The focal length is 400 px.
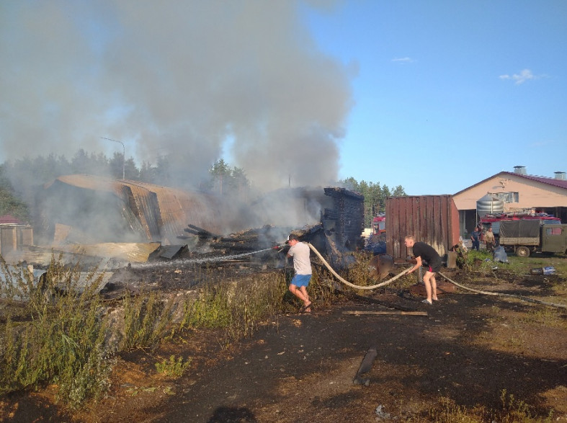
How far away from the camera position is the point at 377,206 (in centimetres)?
4981

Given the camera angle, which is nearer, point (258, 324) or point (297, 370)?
point (297, 370)

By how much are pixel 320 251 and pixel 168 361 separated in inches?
357

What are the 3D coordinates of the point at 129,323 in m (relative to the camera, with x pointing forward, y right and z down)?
(4.87, -1.88, 1.37)

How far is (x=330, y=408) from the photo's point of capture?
3.54m

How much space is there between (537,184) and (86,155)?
1122 inches

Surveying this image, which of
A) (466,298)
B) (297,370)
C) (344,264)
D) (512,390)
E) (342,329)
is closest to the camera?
(512,390)

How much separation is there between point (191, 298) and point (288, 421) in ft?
11.4

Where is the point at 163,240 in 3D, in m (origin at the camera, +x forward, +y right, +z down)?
(14.12, -4.23, 1.02)

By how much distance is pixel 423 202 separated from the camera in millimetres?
13508

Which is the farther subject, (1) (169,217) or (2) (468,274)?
(1) (169,217)

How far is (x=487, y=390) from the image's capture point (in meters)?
3.65

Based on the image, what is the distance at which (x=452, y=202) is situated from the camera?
13.3 m

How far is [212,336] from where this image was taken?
224 inches

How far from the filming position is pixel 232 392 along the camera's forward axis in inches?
159

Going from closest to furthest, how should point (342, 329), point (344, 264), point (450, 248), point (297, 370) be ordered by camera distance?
point (297, 370)
point (342, 329)
point (344, 264)
point (450, 248)

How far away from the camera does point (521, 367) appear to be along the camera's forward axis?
4230mm

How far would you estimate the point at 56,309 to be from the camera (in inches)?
186

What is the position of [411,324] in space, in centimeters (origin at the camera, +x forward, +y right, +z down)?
(621, 199, 176)

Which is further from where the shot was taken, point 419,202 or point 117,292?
point 419,202

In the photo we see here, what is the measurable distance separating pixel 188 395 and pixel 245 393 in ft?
1.93

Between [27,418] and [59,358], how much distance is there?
1.92ft

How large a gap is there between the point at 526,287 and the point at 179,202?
11924 mm
